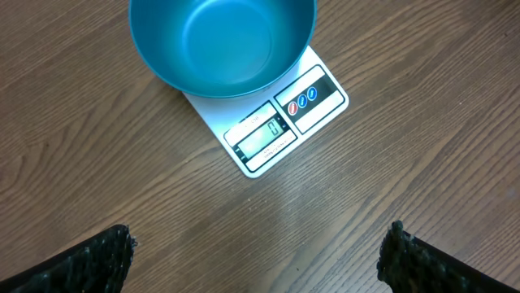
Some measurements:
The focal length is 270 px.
In this image, the blue bowl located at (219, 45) sits on the gripper's left.
Moving straight along its axis, the tool tip reaches the level of the blue bowl after 247mm.
Measured from the fingertips, the white scale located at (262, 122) is 217mm away.
